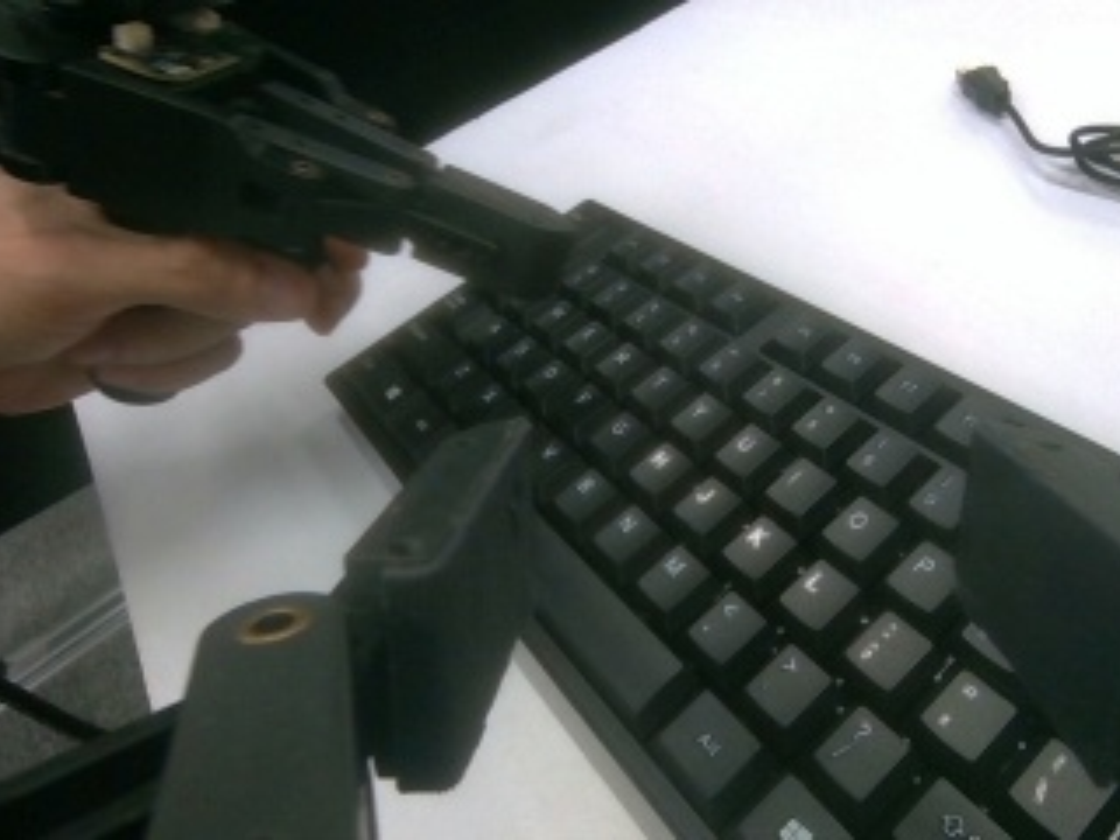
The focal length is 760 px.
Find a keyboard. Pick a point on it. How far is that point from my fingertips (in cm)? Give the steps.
Where the fingertips would meet: at (737, 478), depth ≈ 11.2 cm
Keyboard: at (757, 645), depth ≈ 16.3 cm
Forward = object depth - fingertip depth = 16.3 - 11.2 = 5.1 cm
Right of the fingertips ≈ 0.8 cm
Down from the fingertips ≈ 3.9 cm
Straight-line distance = √(forward² + right² + down²) = √(5.1² + 0.8² + 3.9²) = 6.5 cm
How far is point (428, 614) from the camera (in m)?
0.07
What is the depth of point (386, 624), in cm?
6.5
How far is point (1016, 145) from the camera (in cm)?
30.3
